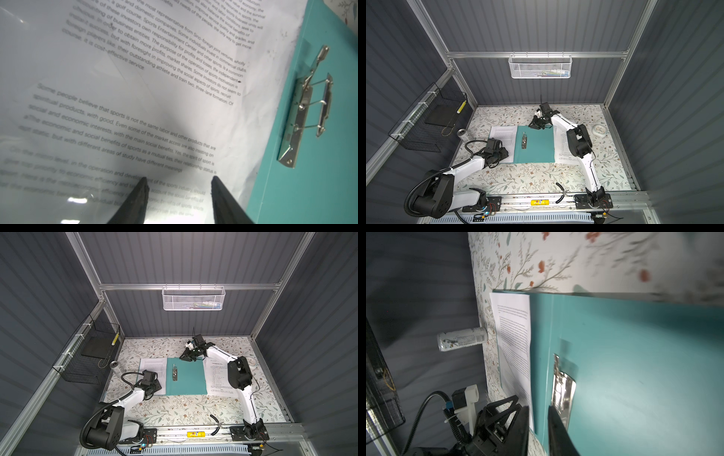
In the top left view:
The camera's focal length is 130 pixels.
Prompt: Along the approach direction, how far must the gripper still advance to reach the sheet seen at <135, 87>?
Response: 32 millimeters.

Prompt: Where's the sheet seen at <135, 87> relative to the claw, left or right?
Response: Left.

